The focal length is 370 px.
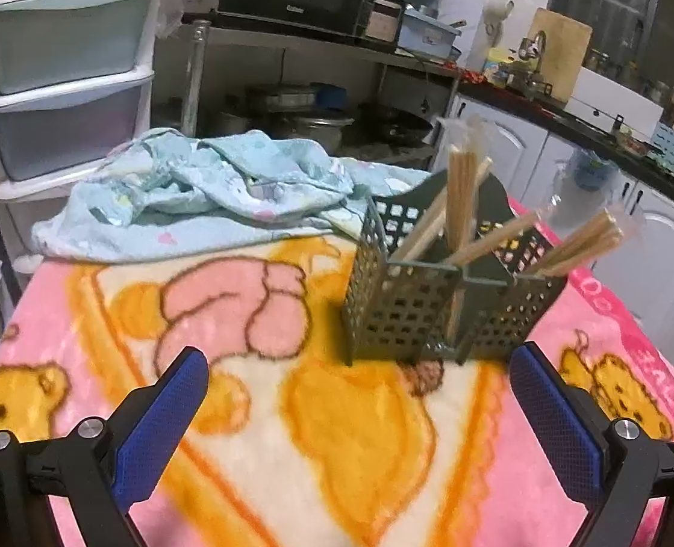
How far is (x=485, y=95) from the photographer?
1.28m

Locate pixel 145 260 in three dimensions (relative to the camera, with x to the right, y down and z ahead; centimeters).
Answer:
(-19.3, -1.1, 34.0)

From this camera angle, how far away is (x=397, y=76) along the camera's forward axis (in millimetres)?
1475

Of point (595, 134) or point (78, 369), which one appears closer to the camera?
point (78, 369)

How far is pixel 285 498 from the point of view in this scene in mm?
200

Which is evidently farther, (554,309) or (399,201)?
(554,309)

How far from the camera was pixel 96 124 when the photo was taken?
0.52 m

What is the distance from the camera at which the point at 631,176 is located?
3.367 ft

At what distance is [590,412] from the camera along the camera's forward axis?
0.07 metres

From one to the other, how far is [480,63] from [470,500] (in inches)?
78.12

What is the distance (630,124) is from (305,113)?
1605 mm

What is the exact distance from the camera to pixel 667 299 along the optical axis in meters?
1.06

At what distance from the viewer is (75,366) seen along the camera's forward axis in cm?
22.9

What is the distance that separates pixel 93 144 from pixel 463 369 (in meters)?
0.68

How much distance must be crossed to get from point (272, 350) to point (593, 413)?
0.25 meters

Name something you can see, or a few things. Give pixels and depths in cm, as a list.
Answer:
- pink blanket [294,470]: 21.8 cm

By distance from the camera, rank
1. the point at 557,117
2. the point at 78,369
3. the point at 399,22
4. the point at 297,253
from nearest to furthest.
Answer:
the point at 78,369 < the point at 297,253 < the point at 399,22 < the point at 557,117

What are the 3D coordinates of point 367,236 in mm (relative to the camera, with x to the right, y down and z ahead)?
(24, -29, 287)
